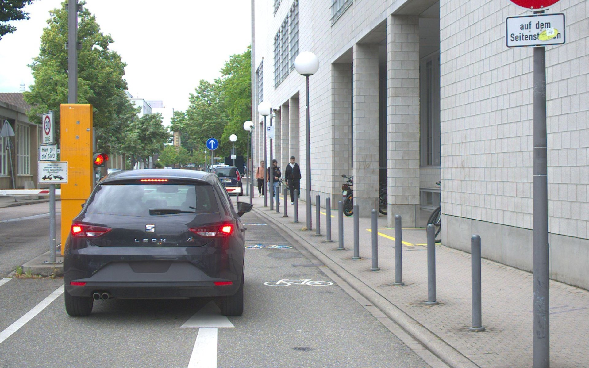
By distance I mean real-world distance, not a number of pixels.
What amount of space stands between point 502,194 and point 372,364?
24.9ft

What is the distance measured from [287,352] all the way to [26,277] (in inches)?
238

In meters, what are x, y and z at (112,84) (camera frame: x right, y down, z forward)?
(-9.79, -5.18, 57.04)

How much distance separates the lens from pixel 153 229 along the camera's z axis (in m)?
9.53

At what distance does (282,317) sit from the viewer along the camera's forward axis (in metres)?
10.4

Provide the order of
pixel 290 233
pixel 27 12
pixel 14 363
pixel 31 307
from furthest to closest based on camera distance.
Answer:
pixel 27 12
pixel 290 233
pixel 31 307
pixel 14 363

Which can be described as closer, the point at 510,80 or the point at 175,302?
the point at 175,302

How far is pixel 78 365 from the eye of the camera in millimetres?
7970

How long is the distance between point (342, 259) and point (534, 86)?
4475 mm

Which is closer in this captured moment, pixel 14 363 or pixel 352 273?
pixel 14 363

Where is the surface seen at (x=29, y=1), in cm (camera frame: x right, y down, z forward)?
(-713, -482, 2853)

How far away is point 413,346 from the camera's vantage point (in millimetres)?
8892

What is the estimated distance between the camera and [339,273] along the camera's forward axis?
14.9 metres

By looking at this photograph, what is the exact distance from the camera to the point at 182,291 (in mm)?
9537

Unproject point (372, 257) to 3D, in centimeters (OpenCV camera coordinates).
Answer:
(127, 122, 1662)

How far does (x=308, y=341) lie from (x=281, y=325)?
94 cm

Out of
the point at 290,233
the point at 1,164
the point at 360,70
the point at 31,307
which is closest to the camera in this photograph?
the point at 31,307

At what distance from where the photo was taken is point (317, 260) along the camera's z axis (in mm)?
16721

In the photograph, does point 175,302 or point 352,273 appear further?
point 352,273

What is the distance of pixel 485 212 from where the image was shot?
1606 centimetres

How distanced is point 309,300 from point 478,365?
4.12 meters

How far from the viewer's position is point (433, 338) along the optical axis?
9099mm

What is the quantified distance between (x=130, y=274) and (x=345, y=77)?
25221 millimetres
